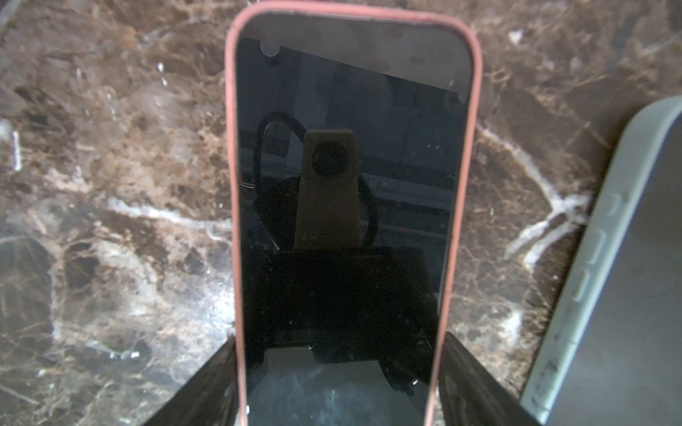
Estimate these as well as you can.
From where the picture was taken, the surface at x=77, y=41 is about 8cm away.
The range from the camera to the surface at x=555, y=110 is 8cm.
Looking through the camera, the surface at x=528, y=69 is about 8cm away.
